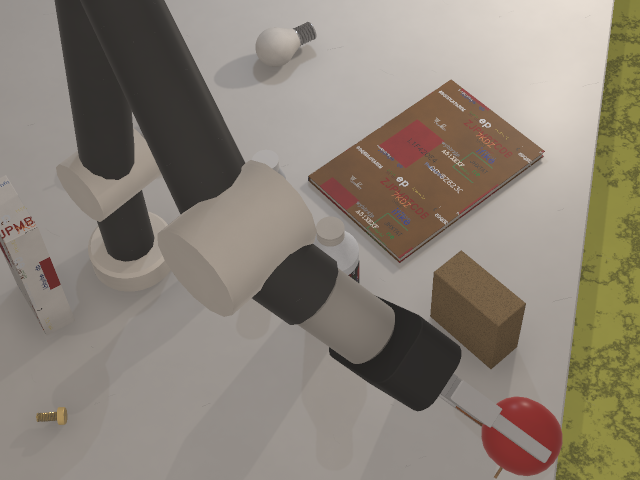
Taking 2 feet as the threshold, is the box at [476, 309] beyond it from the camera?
yes
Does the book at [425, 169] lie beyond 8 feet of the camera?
no
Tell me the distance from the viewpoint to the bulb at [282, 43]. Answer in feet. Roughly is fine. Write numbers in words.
five feet
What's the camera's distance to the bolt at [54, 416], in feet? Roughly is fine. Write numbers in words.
four feet
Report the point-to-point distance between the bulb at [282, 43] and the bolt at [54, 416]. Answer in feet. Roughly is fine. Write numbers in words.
two feet
